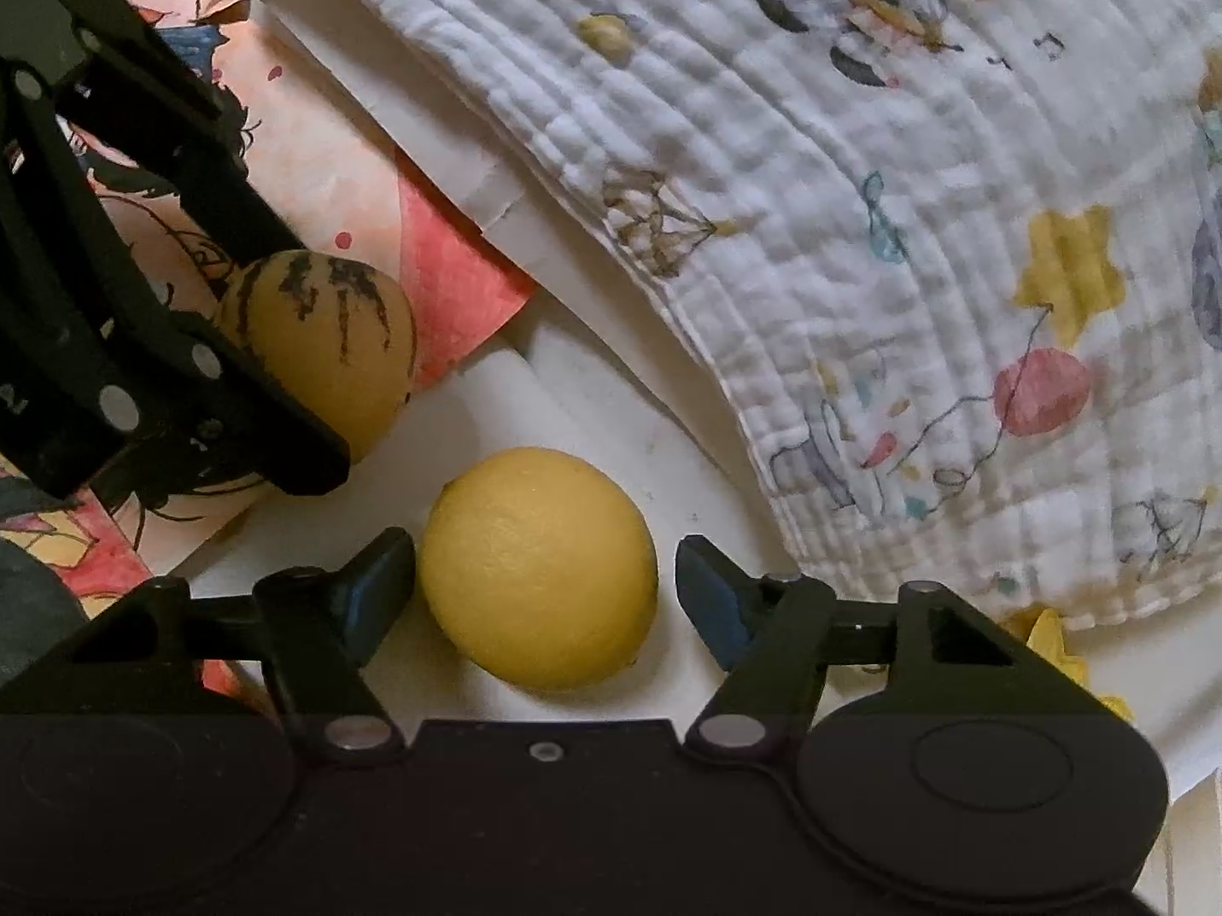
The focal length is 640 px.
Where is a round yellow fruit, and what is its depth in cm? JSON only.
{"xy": [536, 555], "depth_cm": 13.4}
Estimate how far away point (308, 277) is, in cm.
13.9
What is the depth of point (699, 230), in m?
0.15
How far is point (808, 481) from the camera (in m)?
0.16
